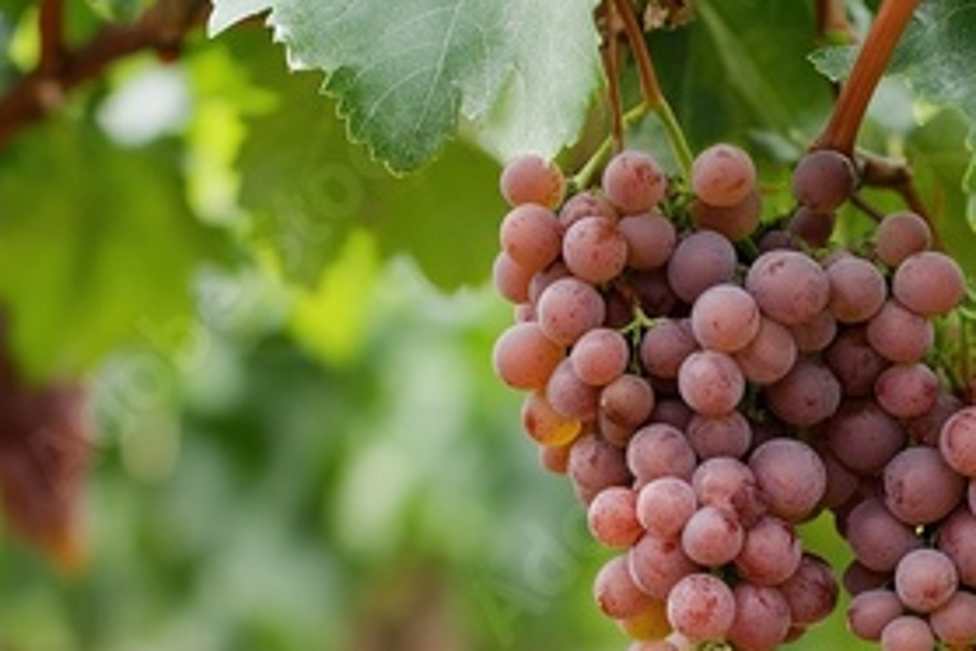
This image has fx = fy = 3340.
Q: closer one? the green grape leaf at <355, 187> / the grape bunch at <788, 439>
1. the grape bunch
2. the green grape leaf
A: 1
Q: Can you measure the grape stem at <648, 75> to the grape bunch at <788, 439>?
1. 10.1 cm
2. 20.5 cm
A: 1
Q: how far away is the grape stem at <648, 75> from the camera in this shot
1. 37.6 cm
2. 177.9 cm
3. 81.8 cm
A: 3
